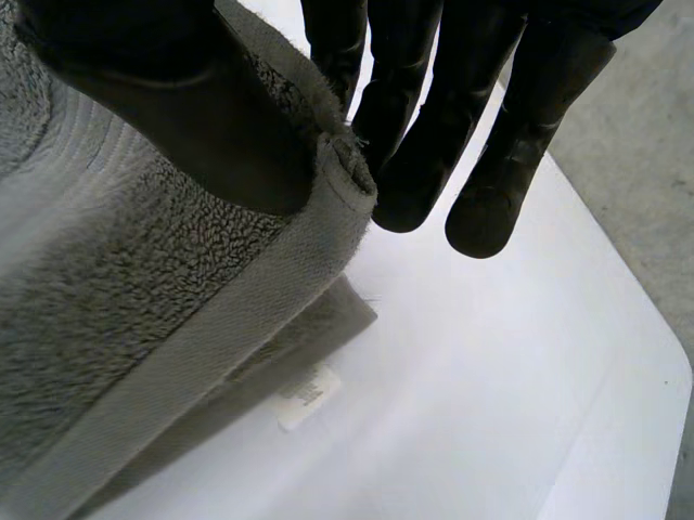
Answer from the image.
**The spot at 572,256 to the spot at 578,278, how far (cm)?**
3.1cm

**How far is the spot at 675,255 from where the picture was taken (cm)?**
57.0cm

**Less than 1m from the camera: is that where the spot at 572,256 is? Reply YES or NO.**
YES

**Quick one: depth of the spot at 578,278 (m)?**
0.533m

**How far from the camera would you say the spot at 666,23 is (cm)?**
49.7cm

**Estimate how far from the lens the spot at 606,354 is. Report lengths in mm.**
493mm

